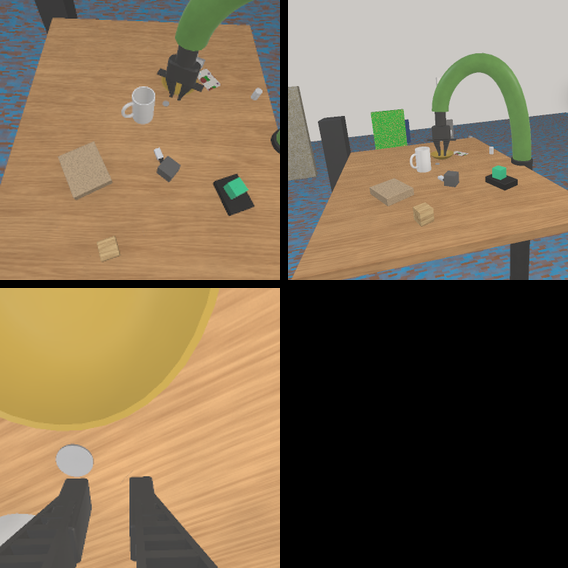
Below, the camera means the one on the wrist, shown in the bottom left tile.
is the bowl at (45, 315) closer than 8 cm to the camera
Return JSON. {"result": false}
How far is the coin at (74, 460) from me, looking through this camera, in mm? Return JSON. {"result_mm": 135}
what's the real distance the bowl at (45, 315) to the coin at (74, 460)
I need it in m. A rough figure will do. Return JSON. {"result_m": 0.07}
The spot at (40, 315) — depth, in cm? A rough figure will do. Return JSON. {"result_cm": 10}
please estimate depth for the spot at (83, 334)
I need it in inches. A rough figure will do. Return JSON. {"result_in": 4}
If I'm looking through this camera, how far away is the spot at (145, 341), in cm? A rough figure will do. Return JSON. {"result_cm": 10}
